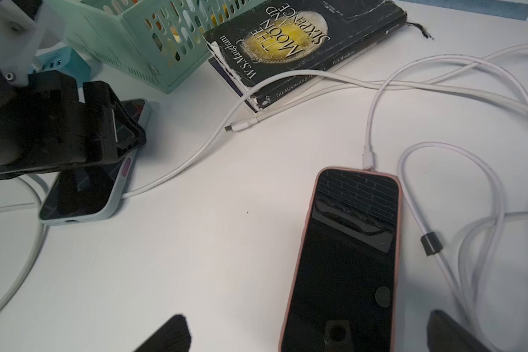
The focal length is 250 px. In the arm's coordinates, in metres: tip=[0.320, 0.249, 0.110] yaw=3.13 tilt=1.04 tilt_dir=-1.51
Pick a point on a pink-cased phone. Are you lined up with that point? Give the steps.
Pink-cased phone: at (346, 257)
Spot straight below the gripper: (318, 336)
Error right in the picture ≈ 0.023 m
Error up in the picture ≈ 0.048 m
Picture right, in the arm's axes = (cos(yaw), sin(yaw)) = (cos(3.13), sin(3.13)) = (-1.000, 0.012)
Picture up, in the arm's axes = (-sin(yaw), cos(yaw)) = (-0.012, -1.000)
Move = error right × picture right + error up × picture up = 0.023 × (-1.000, 0.012) + 0.048 × (-0.012, -1.000) = (-0.024, -0.048) m
New position = tip + move = (0.320, 0.249) + (-0.024, -0.048) = (0.296, 0.201) m
Distance to move = √((-0.024)² + (-0.048)²) = 0.054 m
Lined up (within 0.02 m)? 0.054 ≥ 0.02, so no
